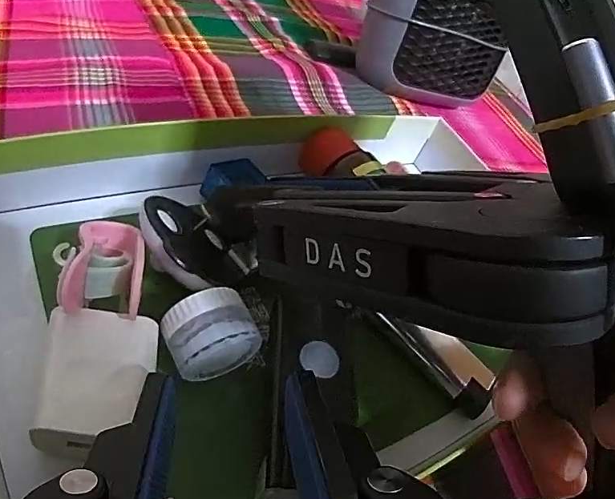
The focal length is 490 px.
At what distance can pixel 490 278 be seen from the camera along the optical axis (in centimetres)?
7.7

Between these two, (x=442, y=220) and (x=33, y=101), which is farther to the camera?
(x=33, y=101)

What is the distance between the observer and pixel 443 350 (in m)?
0.182

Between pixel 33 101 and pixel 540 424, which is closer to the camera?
pixel 540 424

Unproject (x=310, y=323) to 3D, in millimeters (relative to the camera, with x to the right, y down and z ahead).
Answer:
(1, 23, 151)

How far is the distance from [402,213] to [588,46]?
1.86 inches

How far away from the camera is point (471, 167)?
249 mm

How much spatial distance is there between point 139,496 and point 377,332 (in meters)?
0.130

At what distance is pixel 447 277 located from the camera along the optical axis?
0.268ft

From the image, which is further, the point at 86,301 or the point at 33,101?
the point at 33,101

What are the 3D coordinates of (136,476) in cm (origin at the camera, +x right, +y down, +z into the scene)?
(-2.9, 4.0, 7.6)

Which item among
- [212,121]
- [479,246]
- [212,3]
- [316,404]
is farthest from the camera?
[212,3]

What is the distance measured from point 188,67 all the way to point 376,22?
12.5cm

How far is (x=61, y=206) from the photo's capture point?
16.8 centimetres

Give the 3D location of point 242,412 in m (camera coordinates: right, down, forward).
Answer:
(-0.019, 0.051, 0.148)

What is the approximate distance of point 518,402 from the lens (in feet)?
0.384

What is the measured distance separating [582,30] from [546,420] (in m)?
0.094

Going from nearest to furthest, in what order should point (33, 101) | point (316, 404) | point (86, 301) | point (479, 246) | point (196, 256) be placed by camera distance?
1. point (479, 246)
2. point (316, 404)
3. point (86, 301)
4. point (196, 256)
5. point (33, 101)

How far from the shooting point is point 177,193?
0.639 feet

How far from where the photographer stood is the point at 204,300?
14.1 centimetres

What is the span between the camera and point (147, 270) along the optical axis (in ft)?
0.547

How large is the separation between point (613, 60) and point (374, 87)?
0.266 metres

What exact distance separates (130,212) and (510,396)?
0.482 feet
